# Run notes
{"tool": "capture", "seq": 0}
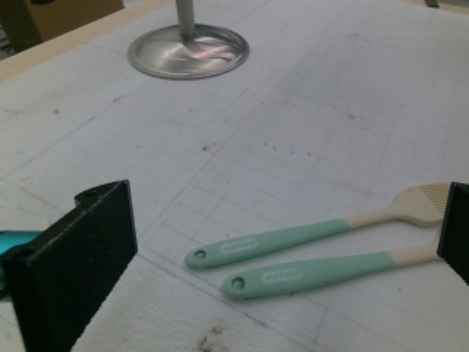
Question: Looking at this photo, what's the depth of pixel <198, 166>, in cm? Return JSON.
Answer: {"value_cm": 26.0}

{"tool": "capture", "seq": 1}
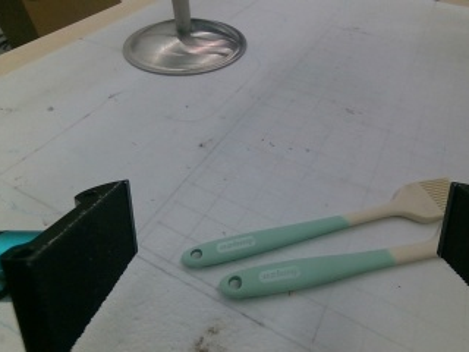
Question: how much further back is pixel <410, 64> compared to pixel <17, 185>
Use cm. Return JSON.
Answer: {"value_cm": 11.8}

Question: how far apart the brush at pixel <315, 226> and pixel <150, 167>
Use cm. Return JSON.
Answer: {"value_cm": 13.3}

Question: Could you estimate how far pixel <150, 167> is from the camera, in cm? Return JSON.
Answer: {"value_cm": 25.3}

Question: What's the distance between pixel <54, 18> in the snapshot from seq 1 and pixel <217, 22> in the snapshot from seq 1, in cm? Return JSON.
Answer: {"value_cm": 134.2}

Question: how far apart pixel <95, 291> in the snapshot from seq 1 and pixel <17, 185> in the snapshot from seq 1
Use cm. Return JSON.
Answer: {"value_cm": 21.1}

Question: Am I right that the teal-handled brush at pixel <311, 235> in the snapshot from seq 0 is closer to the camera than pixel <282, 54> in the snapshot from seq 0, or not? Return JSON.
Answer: {"value": true}

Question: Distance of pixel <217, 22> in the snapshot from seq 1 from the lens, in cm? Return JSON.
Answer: {"value_cm": 42.8}

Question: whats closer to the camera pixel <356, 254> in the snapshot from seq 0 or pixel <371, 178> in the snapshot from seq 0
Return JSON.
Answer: {"value": "pixel <356, 254> in the snapshot from seq 0"}

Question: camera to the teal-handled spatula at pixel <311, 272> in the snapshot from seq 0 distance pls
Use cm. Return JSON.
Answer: {"value_cm": 19.2}

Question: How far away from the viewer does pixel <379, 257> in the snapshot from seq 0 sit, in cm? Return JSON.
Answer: {"value_cm": 19.8}

